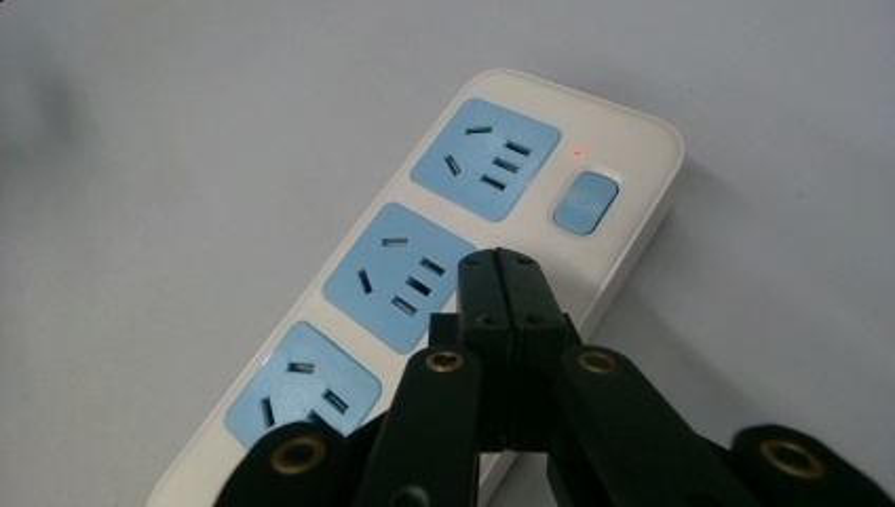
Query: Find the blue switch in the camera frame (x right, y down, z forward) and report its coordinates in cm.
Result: [3.6, -1.3, 11.9]
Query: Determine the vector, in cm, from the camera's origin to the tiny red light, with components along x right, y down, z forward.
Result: [3.6, -2.7, 12.5]
